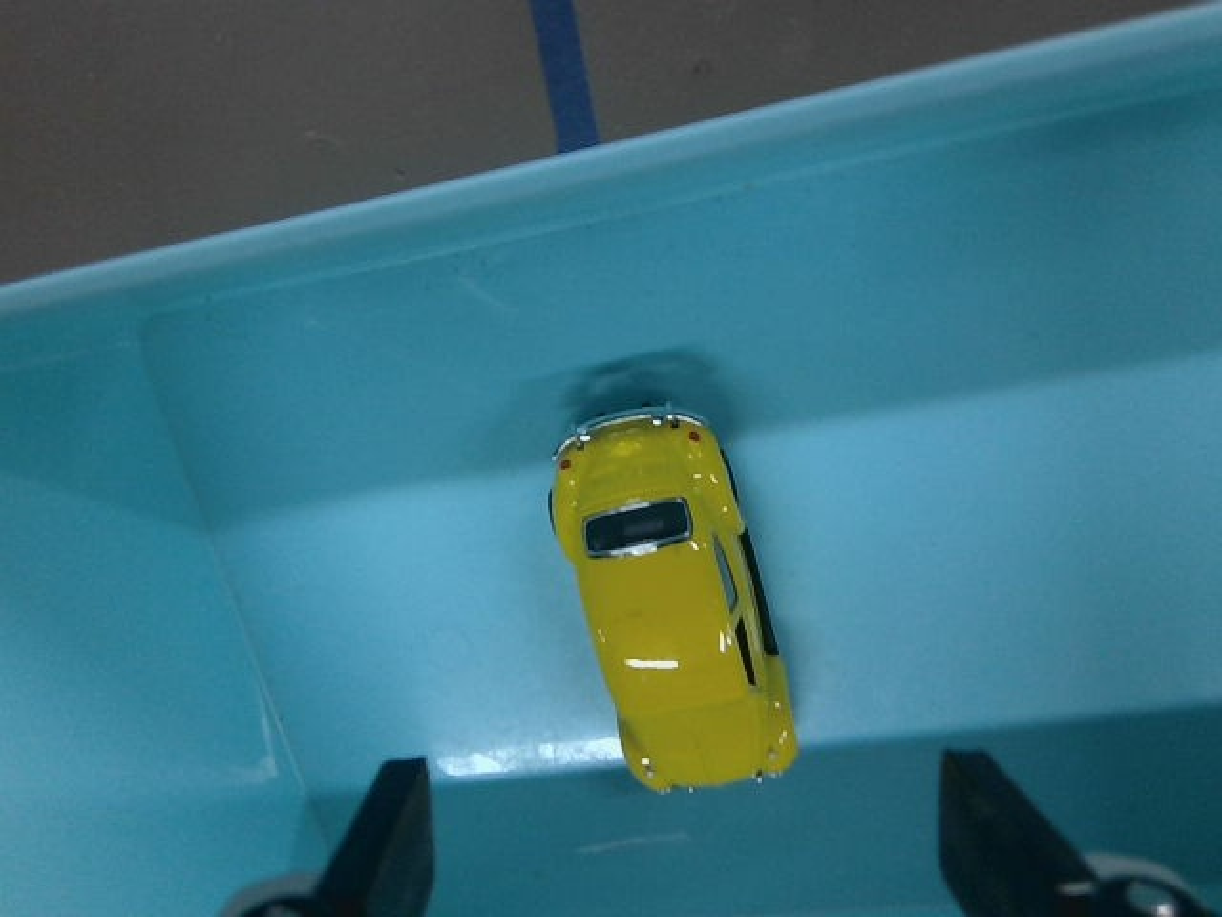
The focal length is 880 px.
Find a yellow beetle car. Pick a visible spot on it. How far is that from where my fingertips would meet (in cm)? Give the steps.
Where the fingertips would meet: at (682, 784), depth ≈ 16.0 cm
Yellow beetle car: at (642, 501), depth ≈ 20.5 cm
Ahead = object depth - fingertip depth = 20.5 - 16.0 = 4.5 cm
Right of the fingertips ≈ -0.6 cm
Down from the fingertips ≈ -4.9 cm
Straight-line distance = sqrt(ahead^2 + right^2 + down^2) = sqrt(4.5^2 + (-0.6)^2 + (-4.9)^2) = 6.7 cm
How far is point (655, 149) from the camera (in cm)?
14.9
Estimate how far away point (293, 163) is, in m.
0.224
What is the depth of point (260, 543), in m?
0.257
